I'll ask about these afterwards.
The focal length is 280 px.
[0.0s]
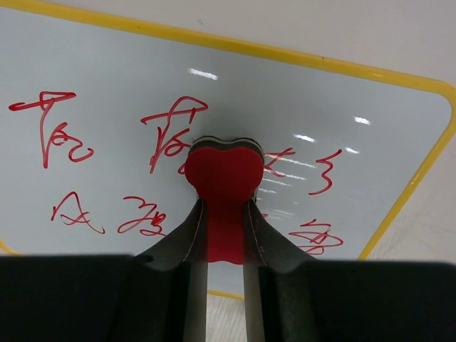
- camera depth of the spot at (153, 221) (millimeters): 209
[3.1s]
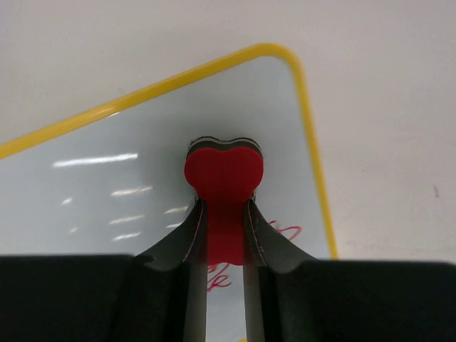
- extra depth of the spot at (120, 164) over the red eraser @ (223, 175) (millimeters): 145
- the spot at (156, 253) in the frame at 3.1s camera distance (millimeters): 81
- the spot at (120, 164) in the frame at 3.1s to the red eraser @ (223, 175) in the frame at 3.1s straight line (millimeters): 181
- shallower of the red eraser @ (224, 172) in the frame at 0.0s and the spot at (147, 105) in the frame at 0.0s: red eraser @ (224, 172) in the frame at 0.0s
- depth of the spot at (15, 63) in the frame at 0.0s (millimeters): 148
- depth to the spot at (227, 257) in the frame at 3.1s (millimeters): 163
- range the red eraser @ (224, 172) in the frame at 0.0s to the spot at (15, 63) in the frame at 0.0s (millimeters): 128
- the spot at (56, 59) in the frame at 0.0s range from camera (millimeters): 144
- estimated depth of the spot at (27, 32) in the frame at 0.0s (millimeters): 138
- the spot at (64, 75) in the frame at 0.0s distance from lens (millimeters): 149
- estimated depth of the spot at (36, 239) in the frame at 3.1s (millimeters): 270
